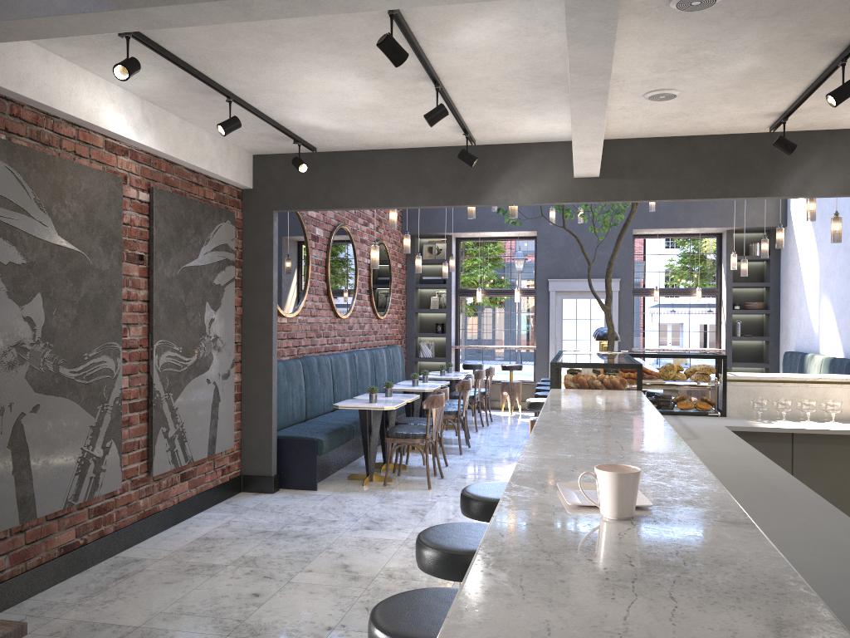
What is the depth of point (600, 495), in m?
1.506
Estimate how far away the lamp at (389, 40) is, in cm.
340.8
